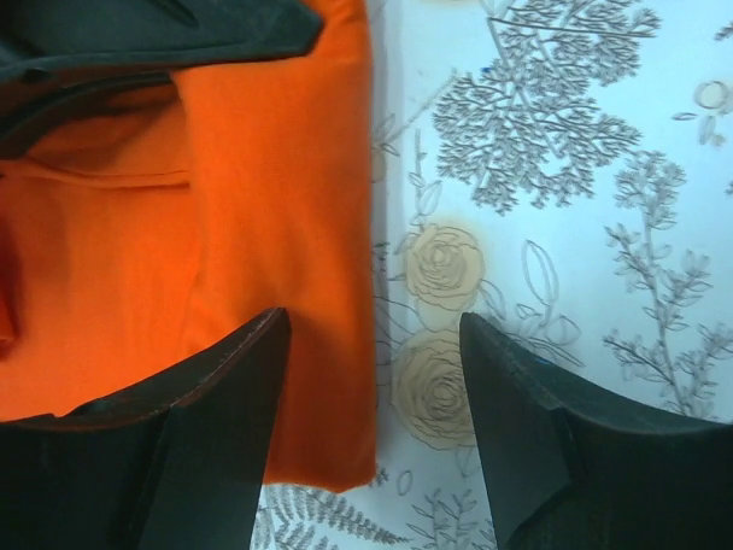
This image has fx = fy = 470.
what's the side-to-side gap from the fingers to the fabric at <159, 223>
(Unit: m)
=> 0.082 m to the left
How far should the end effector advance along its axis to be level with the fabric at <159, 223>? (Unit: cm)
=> 4.5 cm
